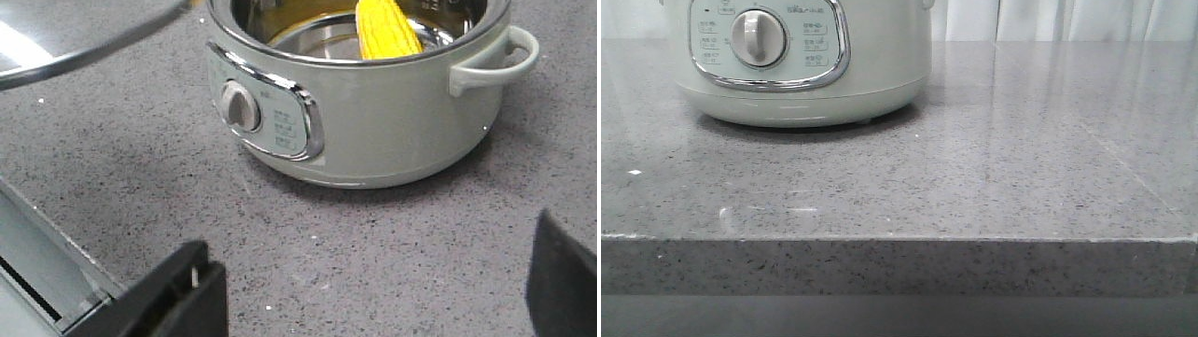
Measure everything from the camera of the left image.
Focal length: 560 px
### Depth estimate for the yellow corn at 385,27, please. Give it in centimetres. Digits only.
46.3

### side-to-side offset of the yellow corn at 385,27 from fingertips
Give it in centimetres. Digits only. Use signs: + is right.
1.4

